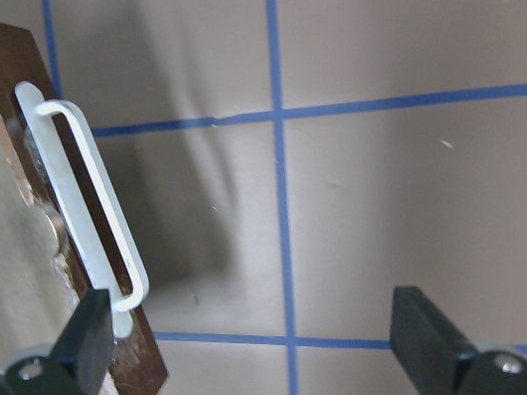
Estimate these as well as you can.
To line the gripper up with the handle near (112,204), it needs to move 9.1 centimeters to the left.
Moving straight along its axis, the tool tip reaches the level of the handle near (112,204) after 17.7 centimeters.
